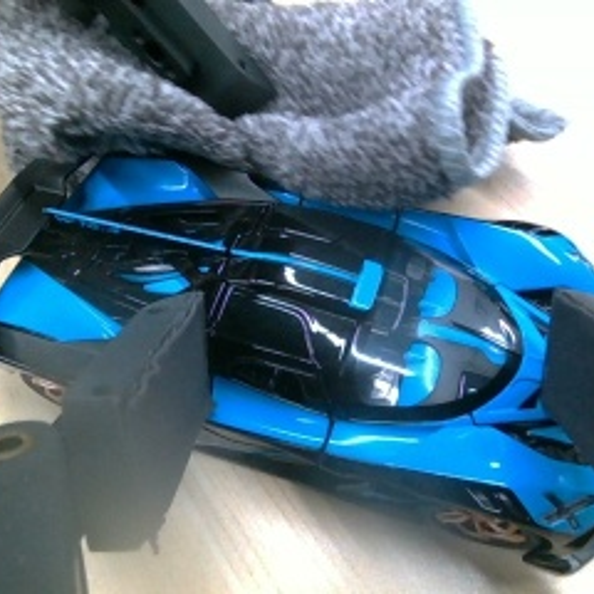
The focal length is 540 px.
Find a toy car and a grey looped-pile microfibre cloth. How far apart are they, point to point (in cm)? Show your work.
Toy car: pixel (377, 320), depth ~ 10.3 cm
Grey looped-pile microfibre cloth: pixel (384, 129), depth ~ 11.5 cm
Difference in the image plane ~ 4.0 cm
Depth difference = 11.5 - 10.3 = 1.2 cm
Total distance = sqrt(difference in the image plane**2 + depth difference**2) = sqrt(4.0**2 + 1.2**2) = 4.2 cm
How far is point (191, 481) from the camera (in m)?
0.12
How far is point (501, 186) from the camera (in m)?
0.17
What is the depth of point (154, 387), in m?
0.07
